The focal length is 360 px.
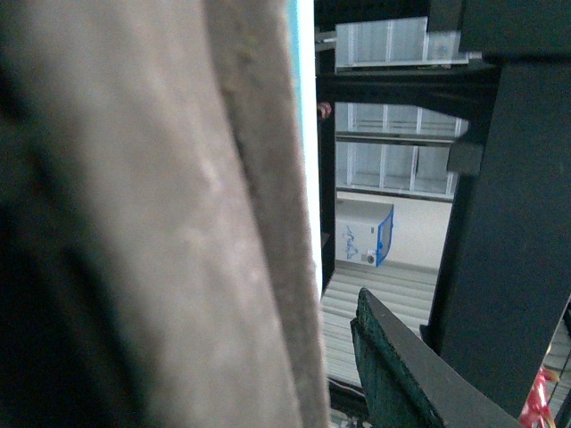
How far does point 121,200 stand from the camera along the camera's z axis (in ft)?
0.212

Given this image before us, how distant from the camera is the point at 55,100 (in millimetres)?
57

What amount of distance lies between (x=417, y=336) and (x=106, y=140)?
0.225 feet

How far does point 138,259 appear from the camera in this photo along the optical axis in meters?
0.067

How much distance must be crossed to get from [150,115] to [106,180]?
25 mm

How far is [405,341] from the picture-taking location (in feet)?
0.250

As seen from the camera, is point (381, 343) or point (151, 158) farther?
point (381, 343)

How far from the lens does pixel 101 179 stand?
7.8 cm

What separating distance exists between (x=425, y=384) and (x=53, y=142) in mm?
87

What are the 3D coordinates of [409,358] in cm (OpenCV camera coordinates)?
(2.5, 2.8, 7.3)

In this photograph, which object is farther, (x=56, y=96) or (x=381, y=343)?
(x=381, y=343)

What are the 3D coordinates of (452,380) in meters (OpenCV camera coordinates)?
(0.030, 0.029, 0.064)

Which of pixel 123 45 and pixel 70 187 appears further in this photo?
pixel 70 187

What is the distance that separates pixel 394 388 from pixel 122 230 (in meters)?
0.066

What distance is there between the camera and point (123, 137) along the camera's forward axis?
5.8cm

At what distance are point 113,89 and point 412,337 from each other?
2.91 inches

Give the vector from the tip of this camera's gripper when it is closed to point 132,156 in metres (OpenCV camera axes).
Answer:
(-0.034, -0.032, -0.043)

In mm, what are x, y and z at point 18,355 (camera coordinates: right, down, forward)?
(-55, 28, 72)

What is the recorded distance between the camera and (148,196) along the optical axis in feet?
0.177

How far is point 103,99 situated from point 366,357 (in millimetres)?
79

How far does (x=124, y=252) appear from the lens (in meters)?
0.074

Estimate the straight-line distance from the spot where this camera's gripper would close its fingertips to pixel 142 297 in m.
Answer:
0.047

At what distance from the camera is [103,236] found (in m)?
0.076
